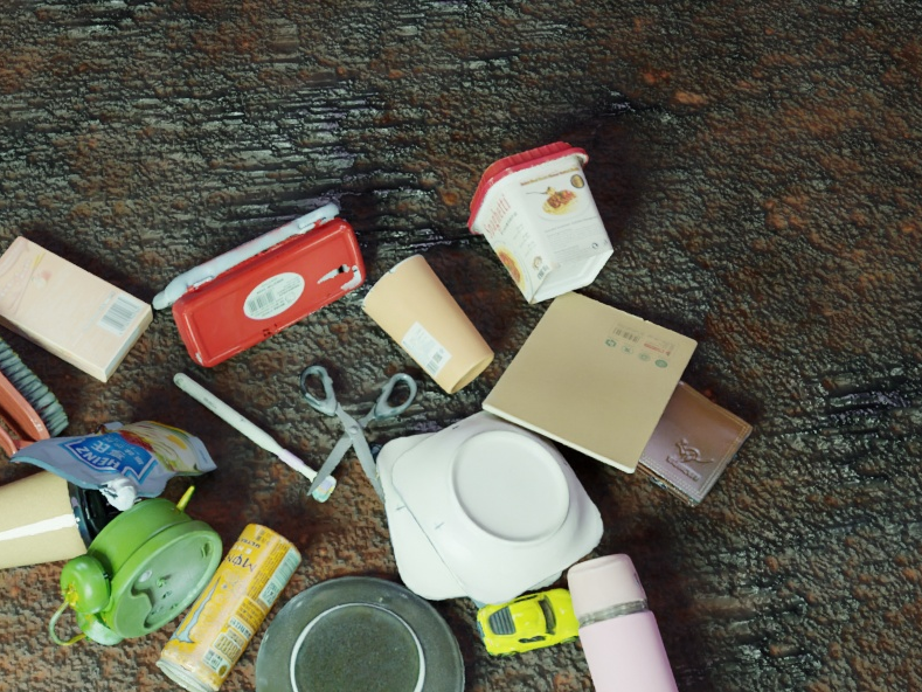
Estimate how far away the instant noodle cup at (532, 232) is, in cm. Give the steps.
Edges: (517, 153), (558, 295)
Real span parallel to the image plane ≈ 14.9 cm
Apparent span = √((558 − 517)² + (295 − 153)²) = 148 px
Focal length ≈ 1070 px
Depth = focal length × real span ÷ apparent span = 1070 × 14.9 ÷ 148 = 107.7 cm
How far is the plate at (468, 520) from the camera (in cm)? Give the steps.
Edges: (384, 506), (585, 506)
Real span parallel to the image plane ≈ 18.2 cm
Apparent span = 585 − 384 = 201 px
Depth = focal length × real span ÷ apparent span = 1070 × 18.2 ÷ 201 = 96.9 cm
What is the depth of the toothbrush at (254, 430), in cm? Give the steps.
Edges: (174, 383), (331, 493)
Real span parallel to the image plane ≈ 18.0 cm
Apparent span = √((331 − 174)² + (493 − 383)²) = 192 px
Depth = focal length × real span ÷ apparent span = 1070 × 18.0 ÷ 192 = 100.3 cm
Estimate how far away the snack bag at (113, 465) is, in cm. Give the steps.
Edges: (12, 455), (215, 468)
Real span parallel to the image plane ≈ 17.1 cm
Apparent span = √((215 − 12)² + (468 − 455)²) = 203 px
Depth = focal length × real span ÷ apparent span = 1070 × 17.1 ÷ 203 = 90.1 cm
